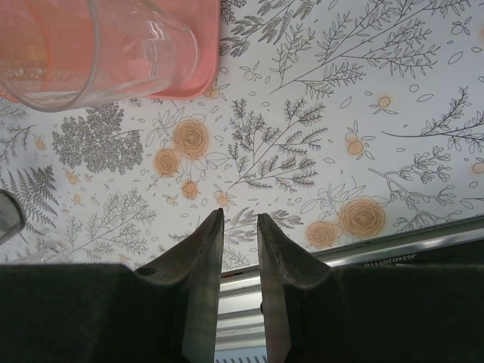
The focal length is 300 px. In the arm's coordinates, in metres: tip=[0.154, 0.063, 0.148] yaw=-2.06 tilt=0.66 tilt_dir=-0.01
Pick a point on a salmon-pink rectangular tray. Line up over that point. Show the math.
Salmon-pink rectangular tray: at (200, 14)
Going straight down, the gripper lands at: (292, 159)
Gap right in the image: about -0.085 m
Gap up in the image: about 0.124 m
Image right, in the arm's axes = (cos(yaw), sin(yaw)) = (cos(-2.06), sin(-2.06)) = (-0.470, -0.883)
Image up, in the arm's axes = (-sin(yaw), cos(yaw)) = (0.883, -0.470)
Move = gap right * image right + gap up * image up = -0.085 * (-0.470, -0.883) + 0.124 * (0.883, -0.470) = (0.149, 0.017) m
Goal = tip + move = (0.154, 0.063) + (0.149, 0.017) = (0.303, 0.080) m
Distance to move = sqrt(0.149^2 + 0.017^2) = 0.150 m
Lined up before the move (within 0.02 m)? 0.150 >= 0.02, so no
